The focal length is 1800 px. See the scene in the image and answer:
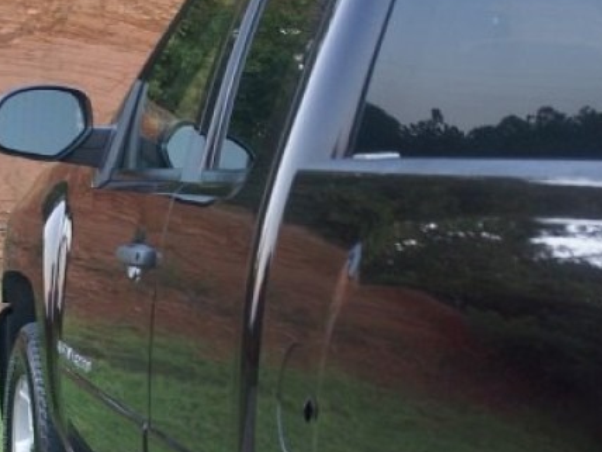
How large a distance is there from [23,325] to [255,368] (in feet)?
8.84

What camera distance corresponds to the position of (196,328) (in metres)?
3.92

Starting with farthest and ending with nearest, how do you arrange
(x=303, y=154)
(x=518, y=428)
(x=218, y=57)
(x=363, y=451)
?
1. (x=218, y=57)
2. (x=303, y=154)
3. (x=363, y=451)
4. (x=518, y=428)

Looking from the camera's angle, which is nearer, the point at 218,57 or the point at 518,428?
the point at 518,428

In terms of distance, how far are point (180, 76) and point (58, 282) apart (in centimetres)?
74

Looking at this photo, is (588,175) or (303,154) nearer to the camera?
(588,175)

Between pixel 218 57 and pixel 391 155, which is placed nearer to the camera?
pixel 391 155

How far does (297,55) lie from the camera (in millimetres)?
3859

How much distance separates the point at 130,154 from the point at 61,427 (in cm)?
91

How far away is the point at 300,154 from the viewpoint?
3.60 meters

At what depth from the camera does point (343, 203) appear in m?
3.27

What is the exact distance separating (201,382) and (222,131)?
0.71 metres

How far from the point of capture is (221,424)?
146 inches

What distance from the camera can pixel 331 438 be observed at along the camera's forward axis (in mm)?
3138

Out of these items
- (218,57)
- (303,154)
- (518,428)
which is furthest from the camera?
(218,57)

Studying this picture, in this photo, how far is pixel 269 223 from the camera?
358 centimetres

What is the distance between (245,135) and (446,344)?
1.41 m

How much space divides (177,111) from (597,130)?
168 cm

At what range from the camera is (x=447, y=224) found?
2887mm

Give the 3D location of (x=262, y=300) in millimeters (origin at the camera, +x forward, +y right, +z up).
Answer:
(3485, -75, -144)

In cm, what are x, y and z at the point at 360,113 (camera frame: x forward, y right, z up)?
(353, 12, 22)

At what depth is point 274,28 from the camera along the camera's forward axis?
13.7ft

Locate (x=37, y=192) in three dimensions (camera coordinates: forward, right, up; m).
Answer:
(5.86, -0.86, 0.11)
